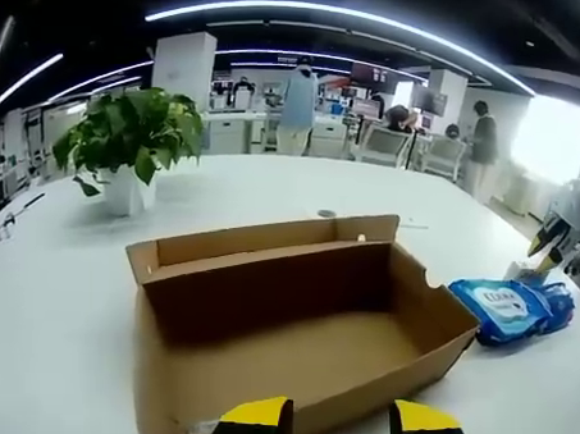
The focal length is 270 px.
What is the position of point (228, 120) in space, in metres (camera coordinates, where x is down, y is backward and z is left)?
(-1.144, -2.995, 0.746)

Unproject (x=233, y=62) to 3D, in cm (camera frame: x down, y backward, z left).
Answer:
(-369.4, -554.0, 146.5)

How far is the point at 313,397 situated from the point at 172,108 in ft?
2.044

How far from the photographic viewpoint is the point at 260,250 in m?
0.424

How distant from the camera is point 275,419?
75 millimetres

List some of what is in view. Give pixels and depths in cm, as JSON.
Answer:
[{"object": "potted plant", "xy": [126, 145], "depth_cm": 46.3}, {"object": "shoe box", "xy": [297, 321], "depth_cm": 30.2}, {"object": "wipes pack", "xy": [511, 306], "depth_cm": 28.1}]

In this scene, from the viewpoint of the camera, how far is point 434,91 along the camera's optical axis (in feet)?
9.871

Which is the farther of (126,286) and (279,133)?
(279,133)

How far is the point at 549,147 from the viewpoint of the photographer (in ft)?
9.283

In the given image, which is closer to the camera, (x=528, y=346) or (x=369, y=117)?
(x=528, y=346)

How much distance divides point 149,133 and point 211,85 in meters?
5.693

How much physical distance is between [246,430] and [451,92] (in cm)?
597.7

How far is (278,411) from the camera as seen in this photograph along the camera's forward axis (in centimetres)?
8.0

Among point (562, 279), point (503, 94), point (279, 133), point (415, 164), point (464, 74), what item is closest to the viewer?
point (562, 279)

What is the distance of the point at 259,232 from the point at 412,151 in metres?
3.332

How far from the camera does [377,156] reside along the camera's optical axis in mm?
2523

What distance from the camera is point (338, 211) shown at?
24.25 inches

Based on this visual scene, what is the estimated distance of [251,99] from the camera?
5057mm
